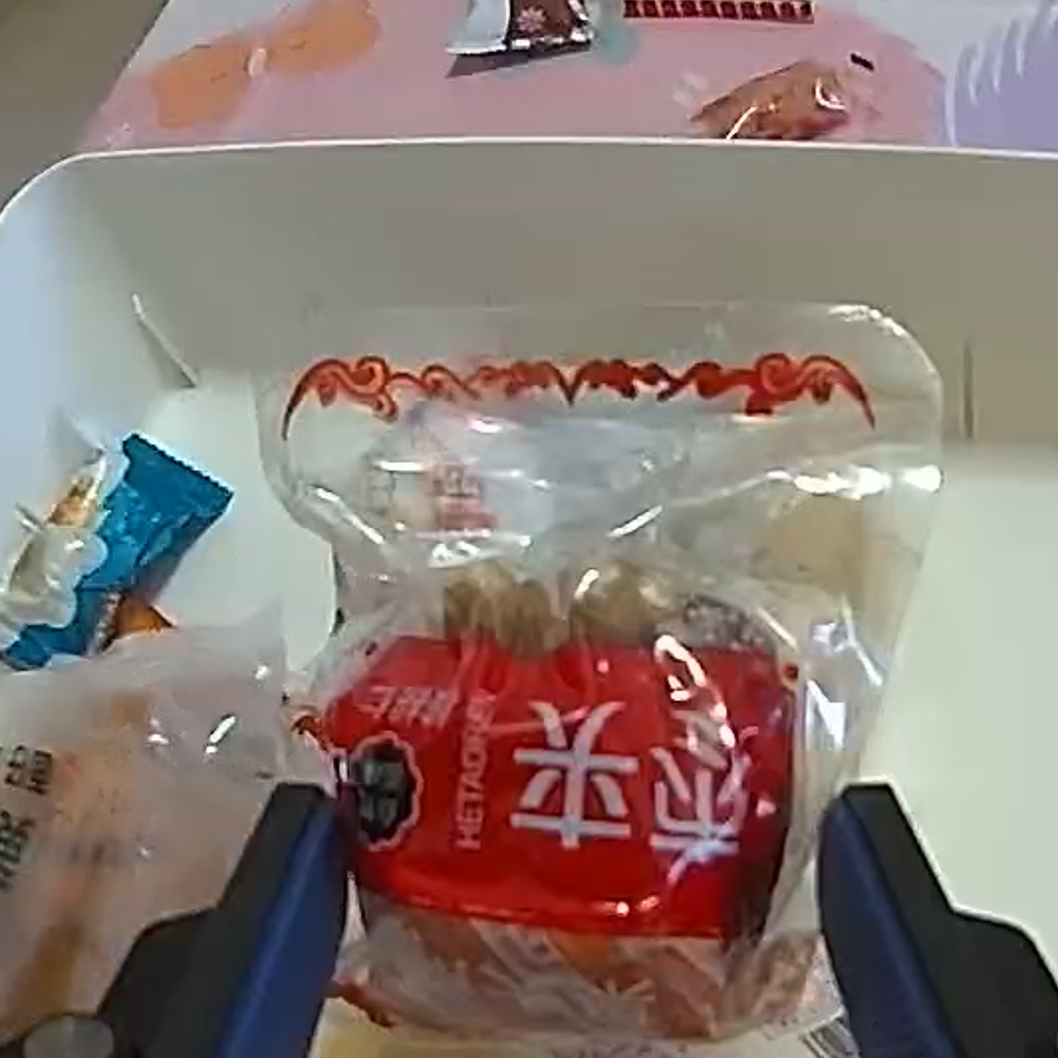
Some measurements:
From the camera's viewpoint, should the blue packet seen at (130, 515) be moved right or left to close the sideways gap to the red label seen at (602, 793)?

right

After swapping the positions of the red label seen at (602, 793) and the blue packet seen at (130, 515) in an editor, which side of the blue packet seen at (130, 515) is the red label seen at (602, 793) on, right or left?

left

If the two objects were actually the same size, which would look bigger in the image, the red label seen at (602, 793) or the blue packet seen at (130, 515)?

the red label

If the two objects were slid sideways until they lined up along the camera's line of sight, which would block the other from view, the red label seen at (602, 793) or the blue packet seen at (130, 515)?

the red label

